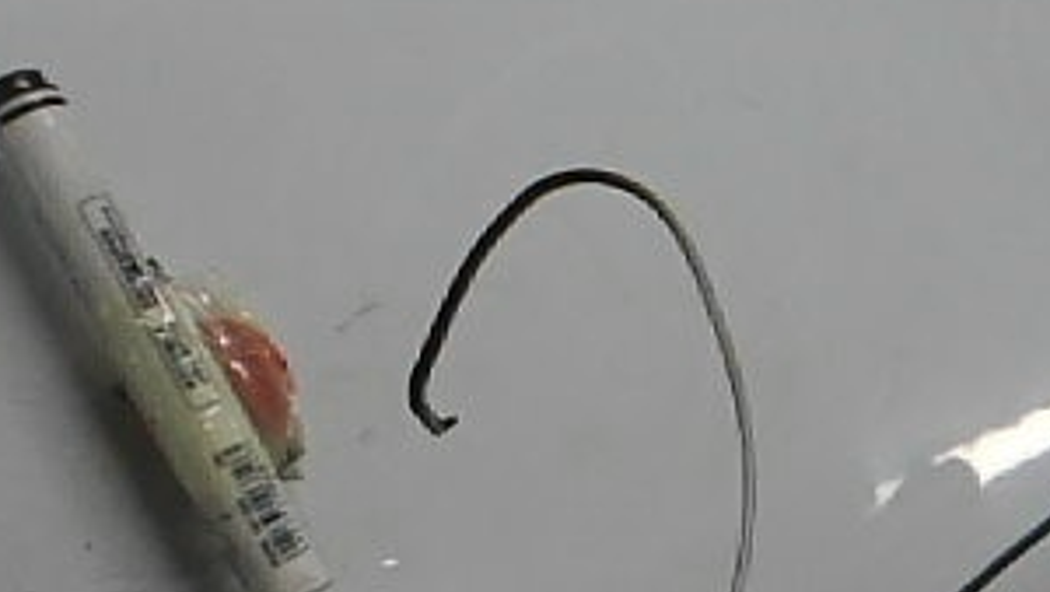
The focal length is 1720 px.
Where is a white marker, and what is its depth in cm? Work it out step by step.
Position in the image: (148, 324)
Edge pixels: (146, 422), (229, 378)
Apparent size = √((229 - 146)² + (422 - 378)²) = 94 px
True size ≈ 1.6 cm
Distance = focal length · true size / apparent size = 1720 · 1.6 / 94 = 29.3 cm
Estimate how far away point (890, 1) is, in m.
0.443
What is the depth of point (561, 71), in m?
0.392
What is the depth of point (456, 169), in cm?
37.4
